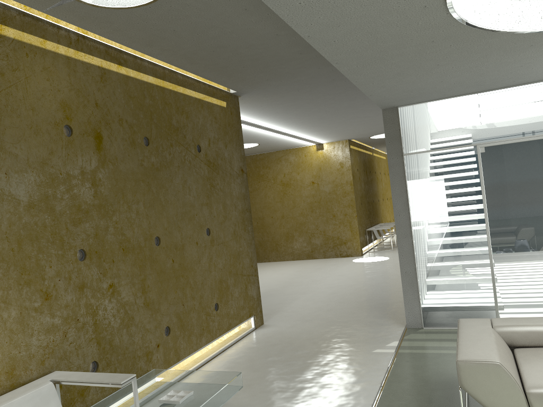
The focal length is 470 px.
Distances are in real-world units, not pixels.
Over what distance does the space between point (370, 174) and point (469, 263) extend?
10436 mm

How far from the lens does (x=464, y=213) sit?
5465mm

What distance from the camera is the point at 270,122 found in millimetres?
9137

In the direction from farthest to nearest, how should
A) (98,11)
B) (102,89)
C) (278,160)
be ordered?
1. (278,160)
2. (102,89)
3. (98,11)

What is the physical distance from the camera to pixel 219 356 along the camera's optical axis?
545cm

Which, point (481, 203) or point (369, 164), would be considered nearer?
point (481, 203)

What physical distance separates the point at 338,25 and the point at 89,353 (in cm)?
304

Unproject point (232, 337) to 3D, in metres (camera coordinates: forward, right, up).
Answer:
(5.94, -0.49, -1.70)

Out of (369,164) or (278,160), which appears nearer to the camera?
(278,160)

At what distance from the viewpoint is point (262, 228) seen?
14259 millimetres

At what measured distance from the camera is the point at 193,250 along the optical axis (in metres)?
5.25

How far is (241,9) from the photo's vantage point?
12.7ft

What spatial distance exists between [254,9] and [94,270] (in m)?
2.52

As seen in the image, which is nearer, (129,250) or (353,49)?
(353,49)

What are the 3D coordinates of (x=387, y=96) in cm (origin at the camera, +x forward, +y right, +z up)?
(505, 125, 115)

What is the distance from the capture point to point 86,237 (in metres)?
3.81

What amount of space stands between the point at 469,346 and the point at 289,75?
399 centimetres

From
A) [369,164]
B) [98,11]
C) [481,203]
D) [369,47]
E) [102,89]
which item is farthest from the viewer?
[369,164]

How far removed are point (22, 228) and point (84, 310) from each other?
84cm

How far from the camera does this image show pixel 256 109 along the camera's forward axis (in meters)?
7.87

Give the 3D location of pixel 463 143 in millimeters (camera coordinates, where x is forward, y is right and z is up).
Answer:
(5441, 2224, 690)

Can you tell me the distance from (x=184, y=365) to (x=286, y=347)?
124 centimetres

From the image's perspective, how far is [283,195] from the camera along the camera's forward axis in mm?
13954
